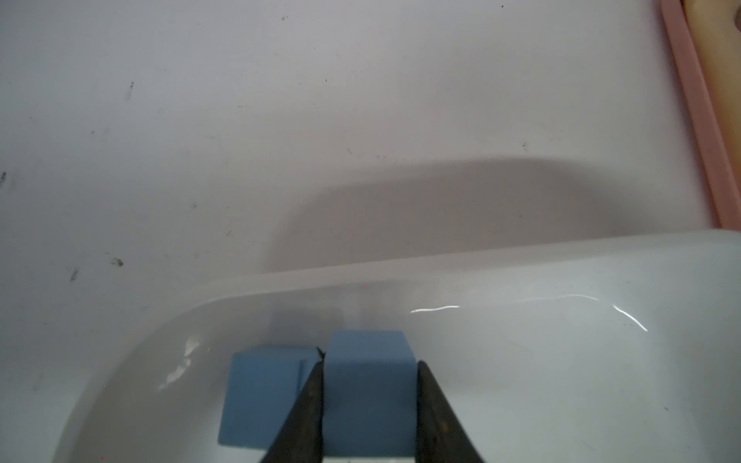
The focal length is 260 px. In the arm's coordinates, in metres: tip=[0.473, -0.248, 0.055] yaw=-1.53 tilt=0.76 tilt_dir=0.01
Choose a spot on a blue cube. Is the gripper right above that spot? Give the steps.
Blue cube: at (369, 401)
Where the gripper would land: (368, 373)
Offset right in the picture ≈ 0.000 m
Offset up in the picture ≈ -0.005 m
Picture right, in the arm's axes = (cos(yaw), sin(yaw)) = (cos(-1.53), sin(-1.53)) = (0.041, -0.999)
Picture up, in the arm's axes = (-sin(yaw), cos(yaw)) = (0.999, 0.041)
Move = offset right × picture right + offset up × picture up = 0.000 × (0.041, -0.999) + (-0.005) × (0.999, 0.041) = (-0.005, 0.000) m
Goal = tip + move = (0.473, -0.248) + (-0.005, 0.000) = (0.468, -0.248) m
Distance to move = √((-0.005)² + 0.000²) = 0.005 m
Lined up (within 0.02 m)? 0.005 < 0.02, so yes
